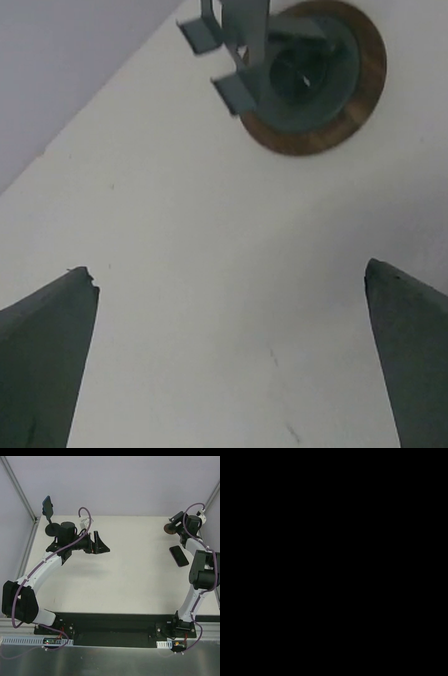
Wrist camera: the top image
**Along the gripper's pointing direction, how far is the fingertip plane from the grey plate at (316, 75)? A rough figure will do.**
16 centimetres

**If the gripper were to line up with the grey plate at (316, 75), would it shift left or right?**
Right

